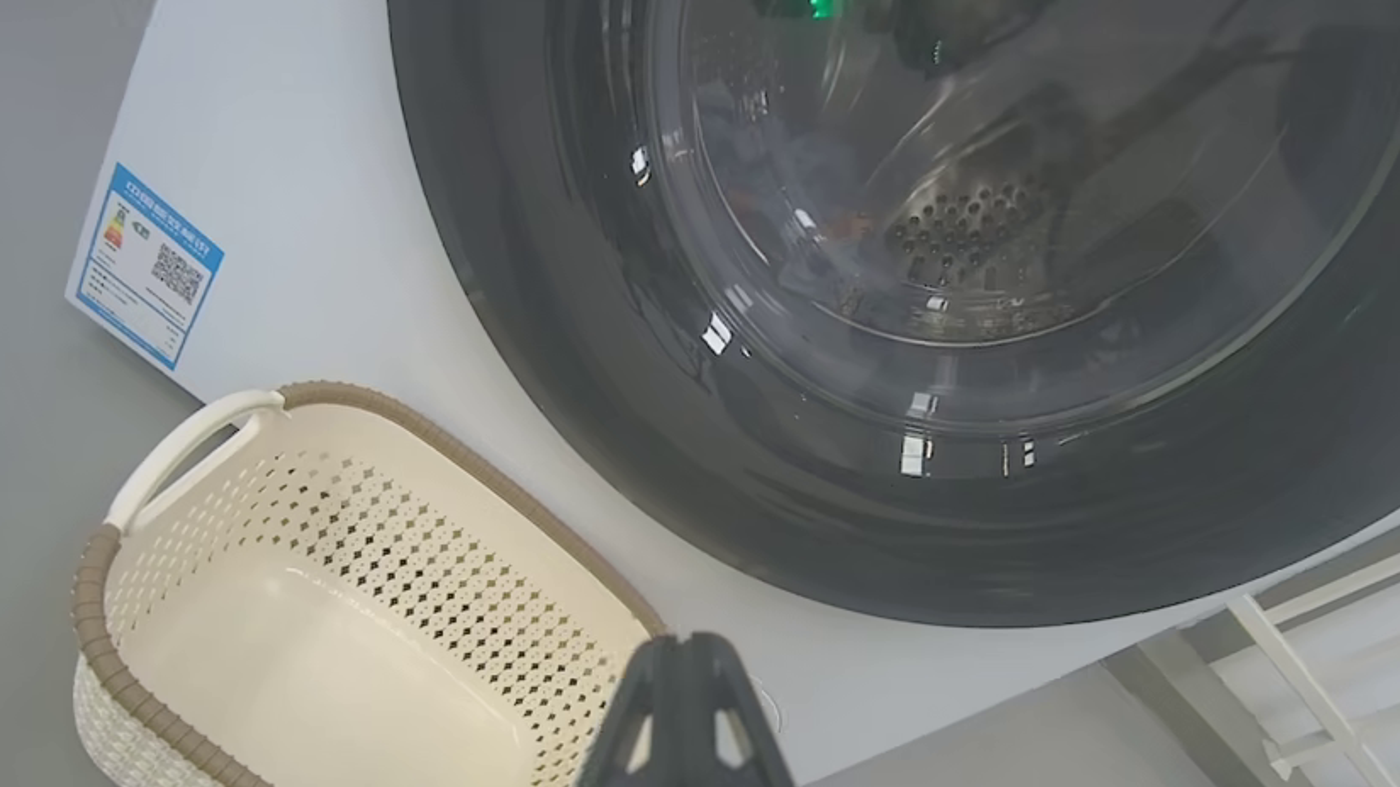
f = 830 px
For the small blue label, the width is 7cm.
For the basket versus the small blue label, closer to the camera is the small blue label.
